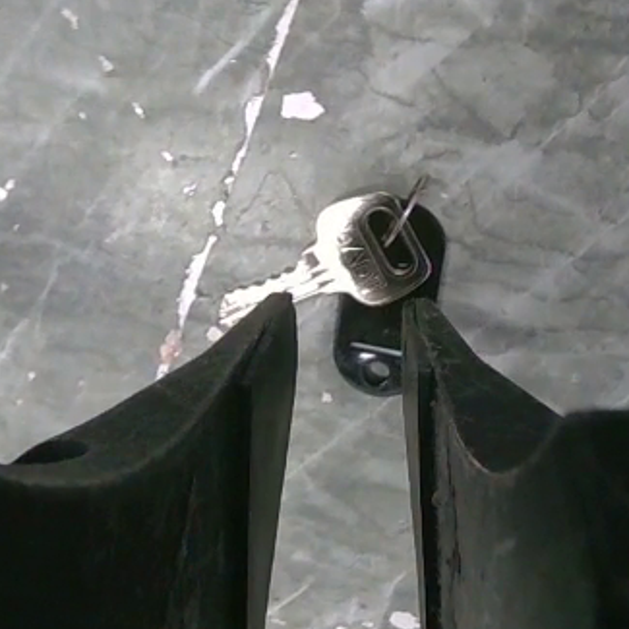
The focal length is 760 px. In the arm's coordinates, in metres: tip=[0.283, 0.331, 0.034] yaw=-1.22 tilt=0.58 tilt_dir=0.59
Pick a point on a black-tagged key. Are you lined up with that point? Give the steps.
Black-tagged key: at (374, 250)
Where the gripper would land: (378, 267)
Gap right in the image ≈ -0.001 m
Gap up in the image ≈ 0.004 m
Image right, in the arm's axes = (cos(yaw), sin(yaw)) = (cos(-1.22), sin(-1.22)) = (0.344, -0.939)
Image up, in the arm's axes = (-sin(yaw), cos(yaw)) = (0.939, 0.344)
Move = gap right × image right + gap up × image up = -0.001 × (0.344, -0.939) + 0.004 × (0.939, 0.344) = (0.003, 0.002) m
New position = tip + move = (0.283, 0.331) + (0.003, 0.002) = (0.286, 0.333) m
Distance to move = √(0.003² + 0.002²) = 0.004 m
Lined up (within 0.02 m)? 0.004 < 0.02, so yes
